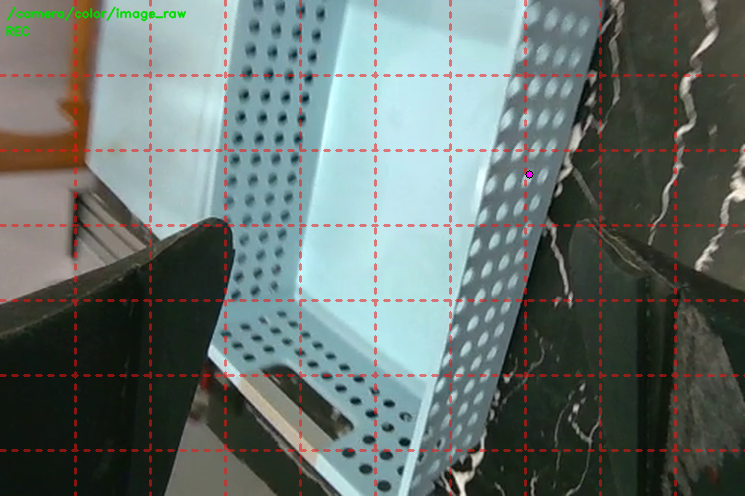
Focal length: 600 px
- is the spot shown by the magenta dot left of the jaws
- No.
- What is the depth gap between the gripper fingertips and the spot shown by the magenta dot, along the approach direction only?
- 9.1 cm.
